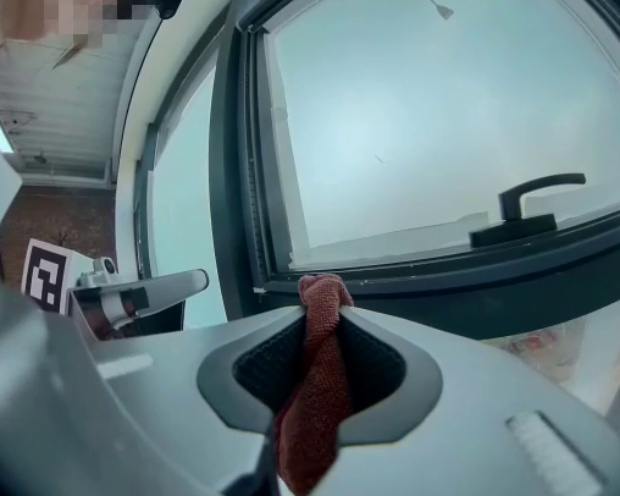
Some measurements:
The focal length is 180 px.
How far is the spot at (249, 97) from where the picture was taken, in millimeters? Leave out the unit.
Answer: 343
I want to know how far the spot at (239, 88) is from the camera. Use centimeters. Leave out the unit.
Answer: 34.3
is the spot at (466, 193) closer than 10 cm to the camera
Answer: No
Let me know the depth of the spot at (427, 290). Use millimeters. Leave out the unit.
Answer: 183
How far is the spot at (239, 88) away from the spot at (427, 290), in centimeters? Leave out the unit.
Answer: 56.0
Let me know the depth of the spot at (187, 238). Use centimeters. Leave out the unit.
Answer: 80.8
